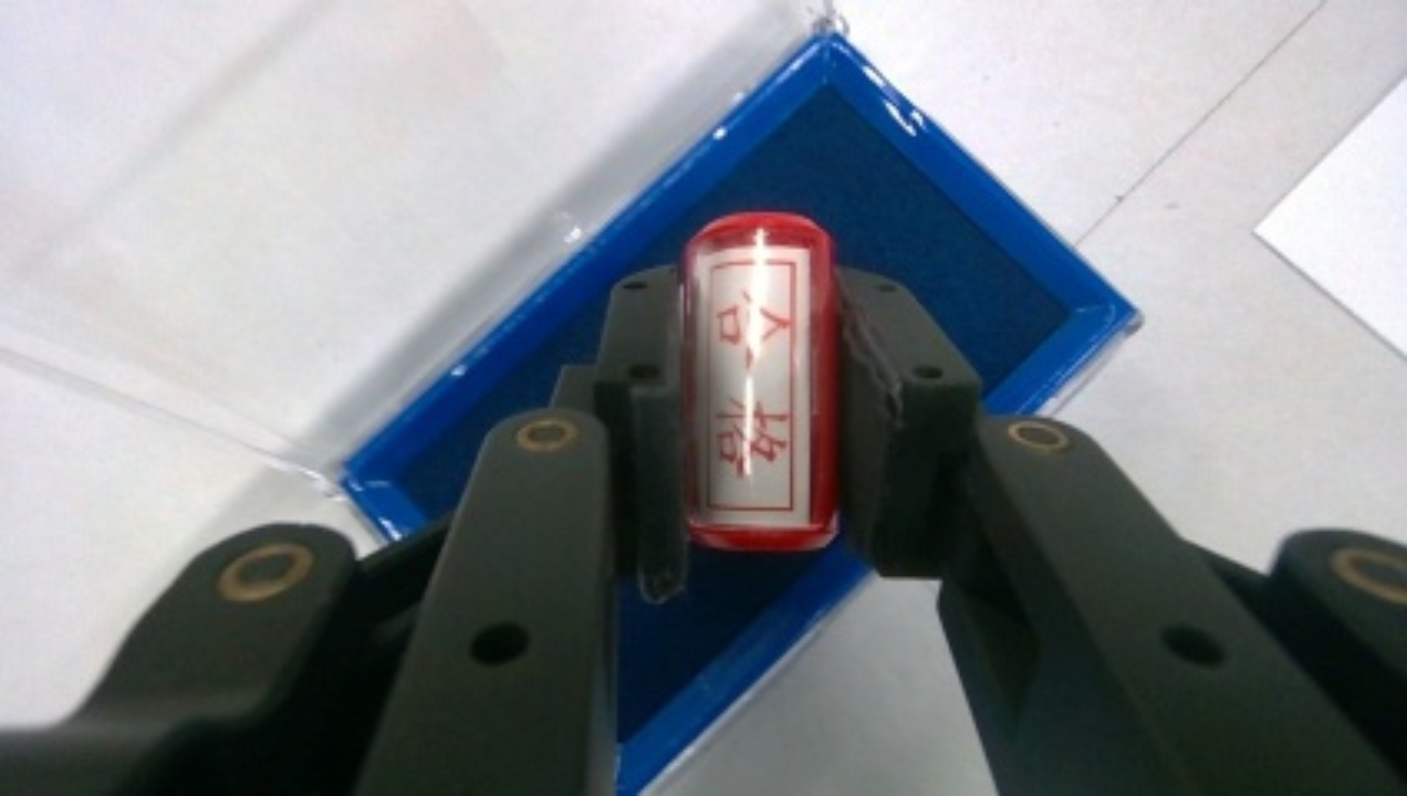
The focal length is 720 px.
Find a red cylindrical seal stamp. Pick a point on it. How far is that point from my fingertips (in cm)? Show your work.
Where the fingertips would meet: at (735, 367), depth ≈ 10.8 cm
Red cylindrical seal stamp: at (758, 389), depth ≈ 10.1 cm
Forward = object depth − fingertip depth = 10.1 − 10.8 = -0.7 cm
Right of the fingertips ≈ 0.3 cm
Down from the fingertips ≈ 0.3 cm
Distance = √(forward² + right² + down²) = √((-0.7)² + 0.3² + 0.3²) = 0.8 cm
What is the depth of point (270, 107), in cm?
16.4
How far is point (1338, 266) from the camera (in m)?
0.147
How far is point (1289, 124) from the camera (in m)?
0.152
